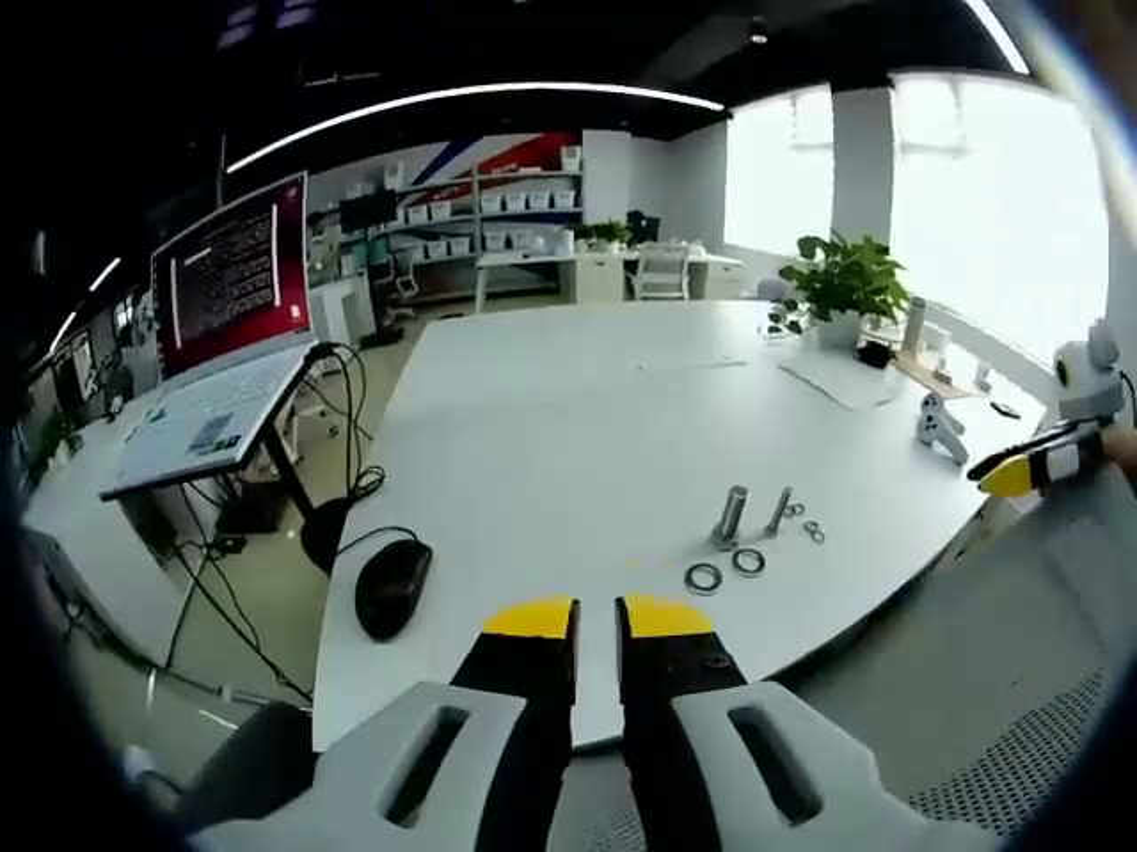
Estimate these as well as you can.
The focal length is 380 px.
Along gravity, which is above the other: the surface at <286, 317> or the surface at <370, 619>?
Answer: The surface at <286, 317>.
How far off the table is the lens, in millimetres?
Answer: 297 millimeters.
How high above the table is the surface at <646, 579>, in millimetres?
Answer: 0 millimeters.
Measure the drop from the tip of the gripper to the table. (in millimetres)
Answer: 187 millimeters.
